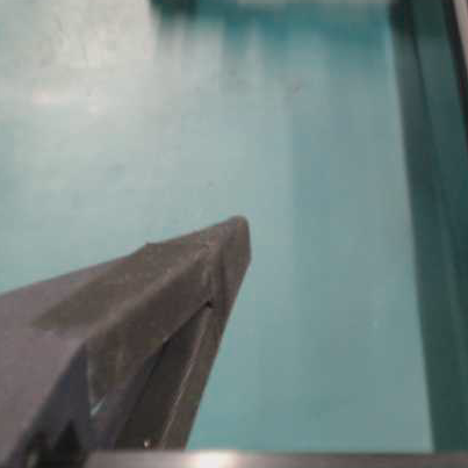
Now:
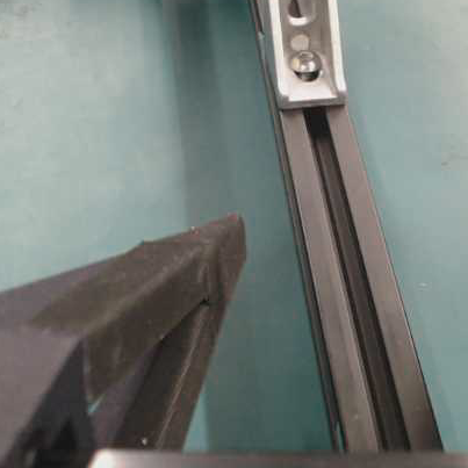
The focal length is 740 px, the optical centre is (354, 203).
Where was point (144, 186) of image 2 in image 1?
[386, 229]
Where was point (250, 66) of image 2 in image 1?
[455, 149]
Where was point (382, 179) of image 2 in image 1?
out of view
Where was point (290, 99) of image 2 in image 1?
out of view
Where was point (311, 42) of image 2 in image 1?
out of view
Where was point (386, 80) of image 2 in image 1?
out of view
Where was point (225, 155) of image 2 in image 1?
[439, 213]
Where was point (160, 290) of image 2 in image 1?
on the gripper
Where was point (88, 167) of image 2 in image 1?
[349, 212]
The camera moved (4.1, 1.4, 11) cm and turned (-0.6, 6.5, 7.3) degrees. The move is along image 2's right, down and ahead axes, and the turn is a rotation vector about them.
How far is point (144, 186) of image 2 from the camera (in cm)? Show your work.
In image 1: (386, 229)
Lens distortion: small
With the camera's turn undone = (386, 229) rotated by (0.6, -6.5, -7.3) degrees = (305, 222)
Parallax in x = 305 - 144 = 161 px
Pixels from centre = 305 - 354 = -49 px
Depth = (focal length * move right - pixels from centre * move ahead) / parallax = (740 * 4.1 - (-49) * 11) / 161 = (3034 - (-539)) / 161 = 3573 / 161 = 22.2 cm
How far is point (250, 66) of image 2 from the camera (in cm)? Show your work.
In image 1: (455, 149)
Lens distortion: small
With the camera's turn undone = (455, 149) rotated by (0.6, -6.5, -7.3) degrees = (363, 135)
Parallax in x = 363 - 250 = 113 px
Pixels from centre = 363 - 354 = 9 px
Depth = (focal length * move right - pixels from centre * move ahead) / parallax = (740 * 4.1 - 9 * 11) / 113 = (3034 - 99) / 113 = 2935 / 113 = 26.0 cm
